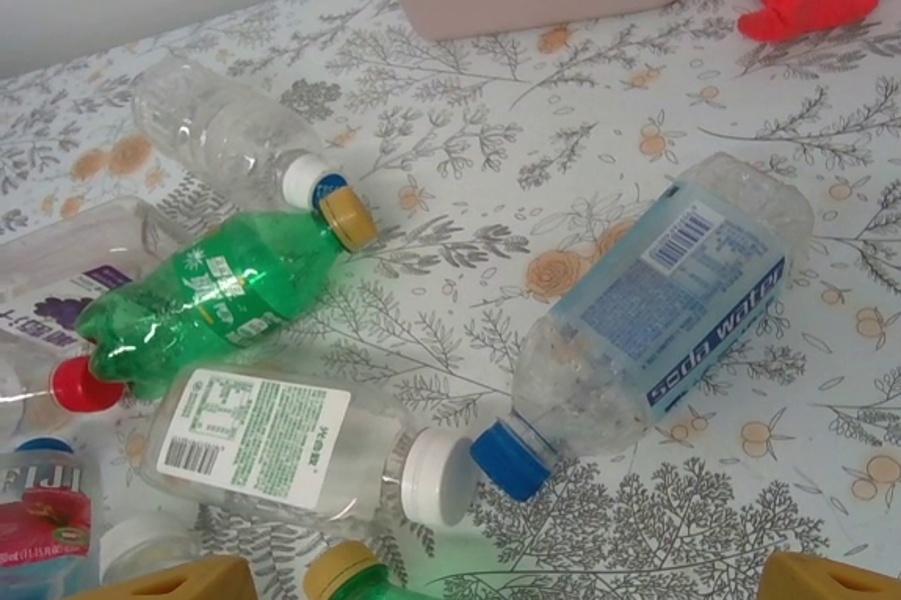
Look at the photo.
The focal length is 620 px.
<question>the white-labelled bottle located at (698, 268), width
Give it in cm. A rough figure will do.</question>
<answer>Something like 6 cm.</answer>
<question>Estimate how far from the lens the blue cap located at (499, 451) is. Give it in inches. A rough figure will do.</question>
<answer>I'd say 9 in.</answer>
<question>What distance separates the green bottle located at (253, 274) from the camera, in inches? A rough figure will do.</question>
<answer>Roughly 12 in from the viewpoint.</answer>
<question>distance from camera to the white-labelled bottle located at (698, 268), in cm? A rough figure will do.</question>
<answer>23 cm, roughly.</answer>
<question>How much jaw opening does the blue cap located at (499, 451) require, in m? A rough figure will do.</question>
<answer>Maybe 0.02 m.</answer>
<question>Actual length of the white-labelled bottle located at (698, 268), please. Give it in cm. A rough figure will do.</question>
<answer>16 cm, roughly.</answer>
